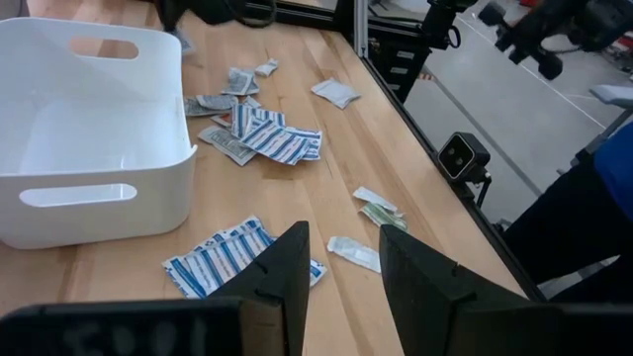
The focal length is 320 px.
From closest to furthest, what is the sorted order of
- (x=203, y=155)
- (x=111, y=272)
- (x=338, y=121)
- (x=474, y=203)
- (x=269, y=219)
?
(x=111, y=272)
(x=269, y=219)
(x=203, y=155)
(x=474, y=203)
(x=338, y=121)

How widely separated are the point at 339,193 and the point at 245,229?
0.359 feet

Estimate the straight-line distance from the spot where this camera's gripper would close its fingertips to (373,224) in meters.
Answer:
0.214

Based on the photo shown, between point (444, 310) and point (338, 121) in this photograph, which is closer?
point (444, 310)

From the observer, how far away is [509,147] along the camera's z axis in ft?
7.489

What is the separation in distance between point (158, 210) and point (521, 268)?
0.343 meters

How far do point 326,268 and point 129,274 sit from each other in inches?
5.81

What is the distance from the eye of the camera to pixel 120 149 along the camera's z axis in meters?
0.299

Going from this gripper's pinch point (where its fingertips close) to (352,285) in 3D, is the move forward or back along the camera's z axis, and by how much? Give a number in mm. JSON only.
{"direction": "forward", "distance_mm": 156}

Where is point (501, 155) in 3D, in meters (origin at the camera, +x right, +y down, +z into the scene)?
(1.262, -0.174, 2.197)

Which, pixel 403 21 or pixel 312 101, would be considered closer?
pixel 312 101

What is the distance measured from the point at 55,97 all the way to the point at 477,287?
39.2cm

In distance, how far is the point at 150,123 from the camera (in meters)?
0.332

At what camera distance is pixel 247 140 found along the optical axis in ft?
1.114

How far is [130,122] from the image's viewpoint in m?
0.325

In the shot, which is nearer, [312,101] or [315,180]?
[315,180]

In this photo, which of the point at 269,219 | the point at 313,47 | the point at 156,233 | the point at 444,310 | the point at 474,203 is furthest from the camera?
the point at 313,47

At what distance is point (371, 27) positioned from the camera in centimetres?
69.1

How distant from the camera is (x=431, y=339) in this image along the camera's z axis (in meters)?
0.069

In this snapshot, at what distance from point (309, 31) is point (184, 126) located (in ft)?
1.480

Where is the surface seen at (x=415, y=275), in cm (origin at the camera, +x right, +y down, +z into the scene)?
(2.3, 2.2, 7.6)

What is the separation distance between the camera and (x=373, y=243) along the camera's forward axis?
301 millimetres

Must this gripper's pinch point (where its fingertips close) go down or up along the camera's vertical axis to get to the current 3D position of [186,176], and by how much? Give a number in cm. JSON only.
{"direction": "up", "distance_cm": 2.2}

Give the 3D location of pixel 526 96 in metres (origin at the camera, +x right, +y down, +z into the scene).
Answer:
(1.987, -0.810, 3.038)

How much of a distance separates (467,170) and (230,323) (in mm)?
382

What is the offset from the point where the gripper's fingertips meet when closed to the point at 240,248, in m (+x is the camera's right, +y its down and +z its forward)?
(-0.073, 0.035, 0.148)

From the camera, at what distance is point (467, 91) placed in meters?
2.781
